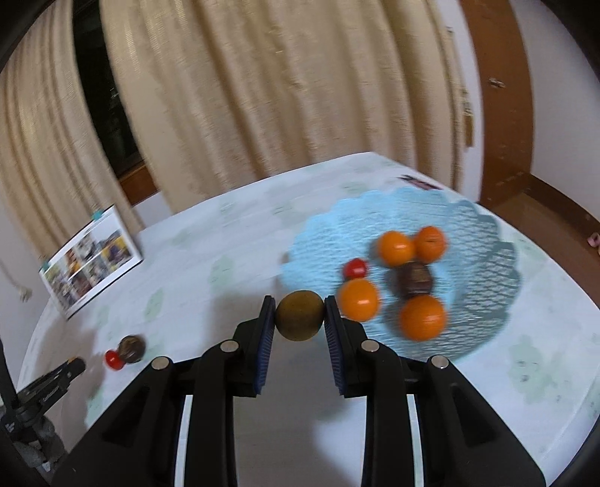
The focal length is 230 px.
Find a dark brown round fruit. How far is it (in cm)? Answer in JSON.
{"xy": [300, 311], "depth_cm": 11.0}
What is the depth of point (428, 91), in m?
0.596
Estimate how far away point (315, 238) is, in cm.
24.2
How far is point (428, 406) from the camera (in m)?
0.051
